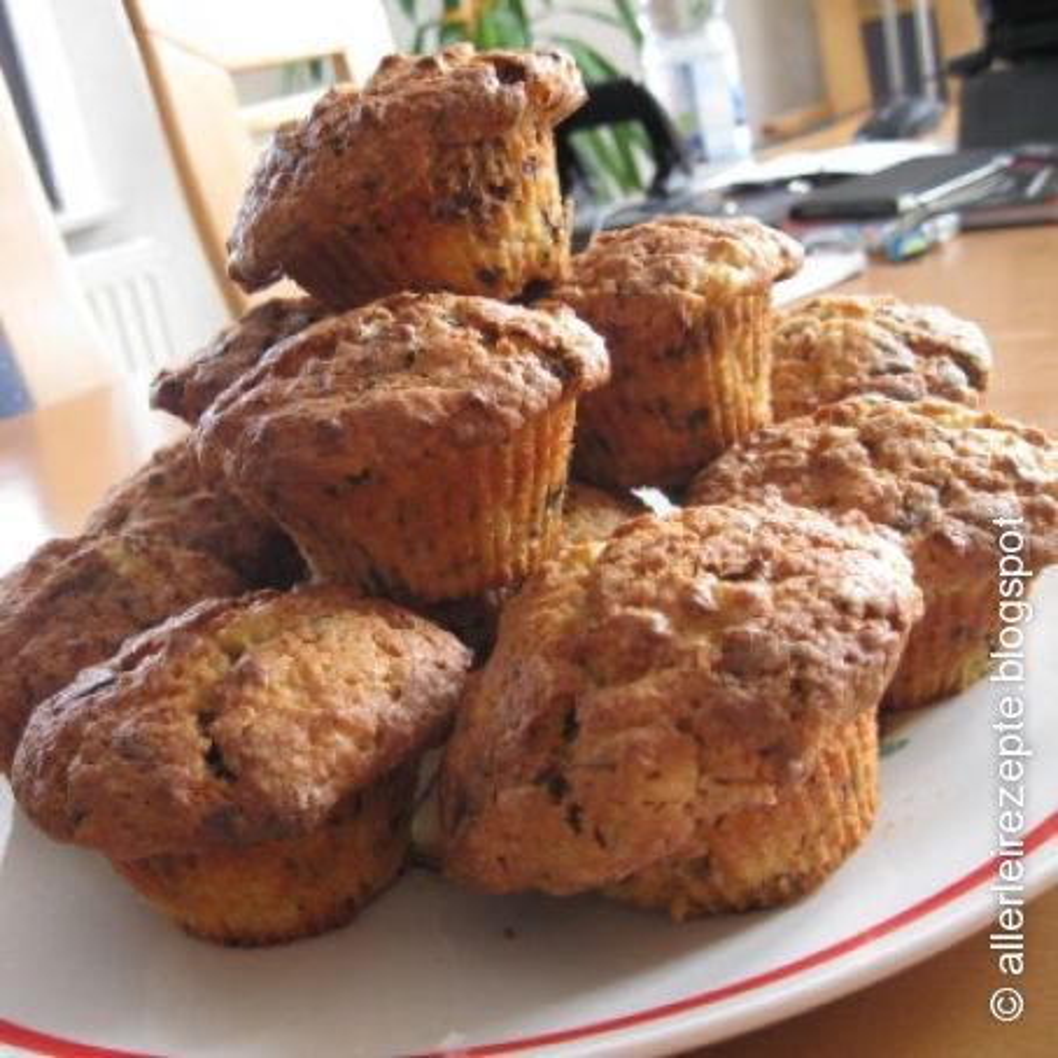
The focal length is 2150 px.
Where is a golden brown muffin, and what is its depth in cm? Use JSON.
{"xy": [674, 702], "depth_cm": 32.3}
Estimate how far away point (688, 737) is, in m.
0.322
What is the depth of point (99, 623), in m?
0.356
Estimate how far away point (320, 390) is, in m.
0.347
